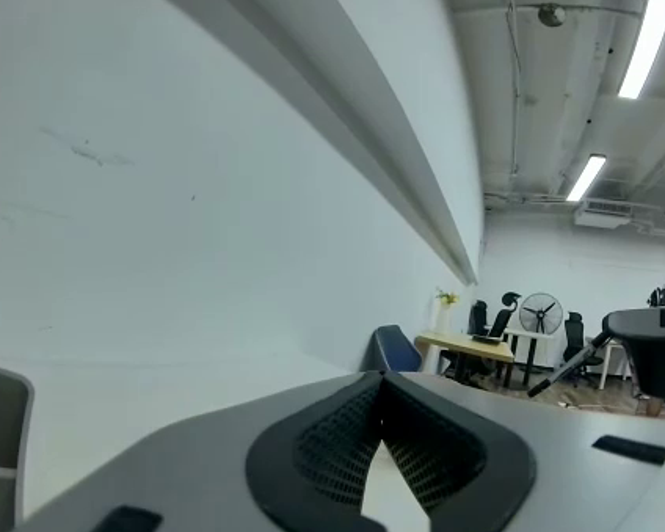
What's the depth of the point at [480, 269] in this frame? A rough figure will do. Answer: 420 cm.
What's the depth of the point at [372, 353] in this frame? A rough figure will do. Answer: 100 cm.
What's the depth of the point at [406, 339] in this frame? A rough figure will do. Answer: 118 cm.
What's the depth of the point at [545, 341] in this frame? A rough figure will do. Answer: 321 cm.
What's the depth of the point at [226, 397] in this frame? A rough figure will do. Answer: 35 cm.
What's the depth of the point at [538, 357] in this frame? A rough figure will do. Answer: 322 cm.
